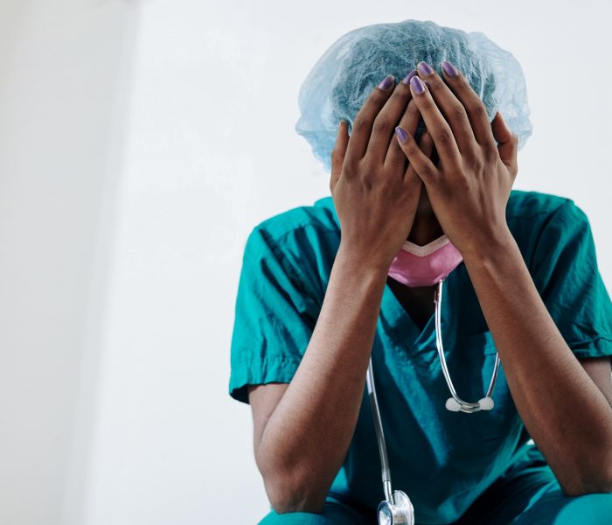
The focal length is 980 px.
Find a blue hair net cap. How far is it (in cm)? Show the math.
Position in the image: (397, 60)
Edges: (301, 87), (519, 64)
Size in pixels = √((519 − 301)² + (87 − 64)²) = 219 px
Actual size ≈ 23.4 cm
Depth = focal length × actual size / size in pixels = 980 × 23.4 / 219 = 104.7 cm
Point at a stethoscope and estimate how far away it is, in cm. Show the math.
Position in the image: (454, 403)
Edges: (382, 524), (443, 279)
Size in pixels = √((443 − 382)² + (524 − 279)²) = 252 px
Actual size ≈ 24.5 cm
Depth = focal length × actual size / size in pixels = 980 × 24.5 / 252 = 95.3 cm
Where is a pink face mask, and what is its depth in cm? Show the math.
Position in the image: (425, 262)
Edges: (388, 274), (459, 252)
Size in pixels = √((459 − 388)² + (274 − 252)²) = 74 px
Actual size ≈ 8.0 cm
Depth = focal length × actual size / size in pixels = 980 × 8.0 / 74 = 105.9 cm
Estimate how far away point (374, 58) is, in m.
1.029
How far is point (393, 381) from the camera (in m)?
1.095
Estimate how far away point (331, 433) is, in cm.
99.4
